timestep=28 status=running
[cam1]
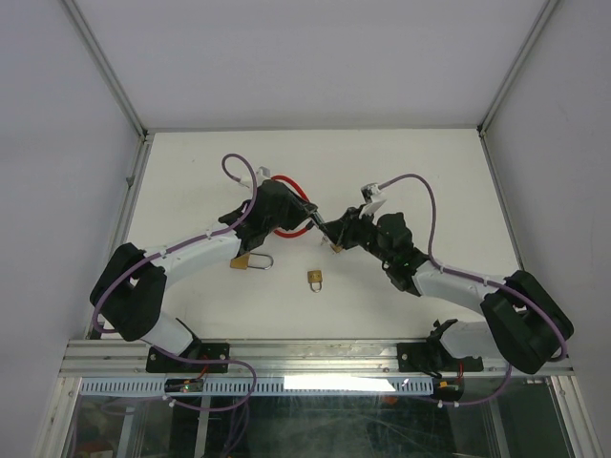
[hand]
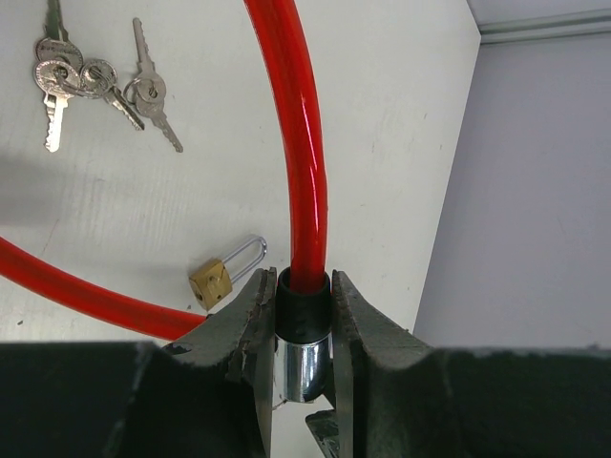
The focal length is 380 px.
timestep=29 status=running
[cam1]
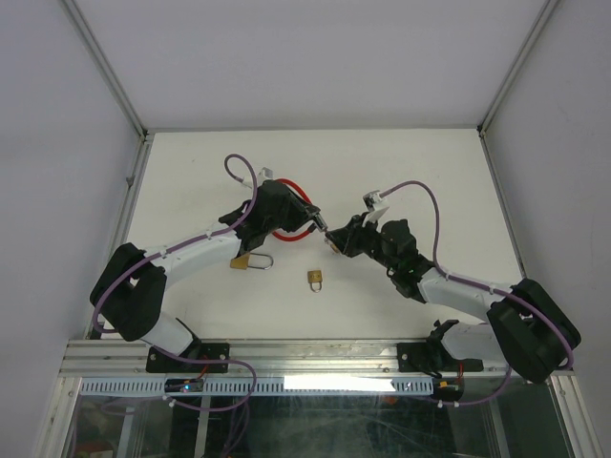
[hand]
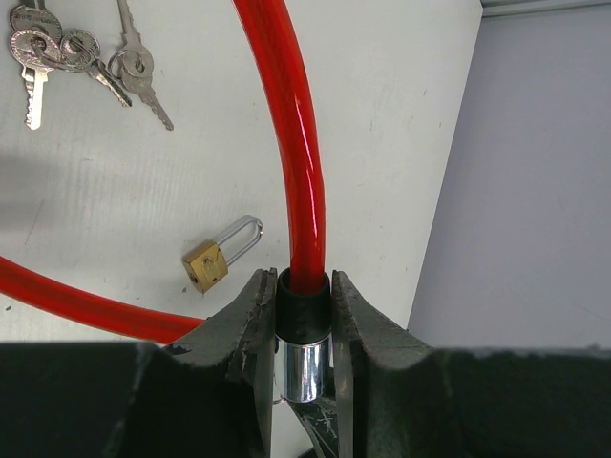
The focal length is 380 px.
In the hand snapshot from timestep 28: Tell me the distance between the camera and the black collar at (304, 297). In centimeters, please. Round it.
12 centimetres.
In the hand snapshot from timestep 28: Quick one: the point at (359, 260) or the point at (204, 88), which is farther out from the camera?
The point at (359, 260), by depth.
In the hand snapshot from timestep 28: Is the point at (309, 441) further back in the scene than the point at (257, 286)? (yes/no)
Yes
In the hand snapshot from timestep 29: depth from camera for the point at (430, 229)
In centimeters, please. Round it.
Looks like 70 centimetres.
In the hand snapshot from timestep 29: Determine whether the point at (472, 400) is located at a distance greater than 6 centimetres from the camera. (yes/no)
No
